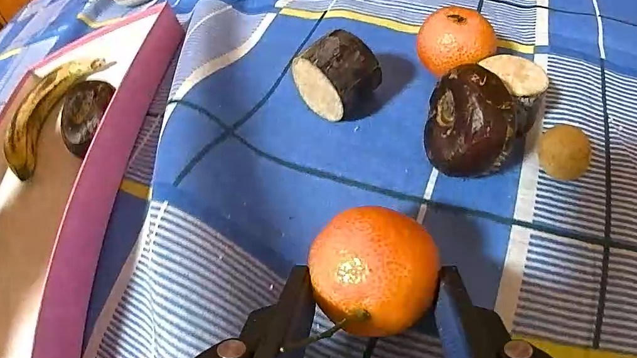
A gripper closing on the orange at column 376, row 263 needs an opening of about 37 mm.
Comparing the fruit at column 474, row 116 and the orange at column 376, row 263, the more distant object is the fruit.
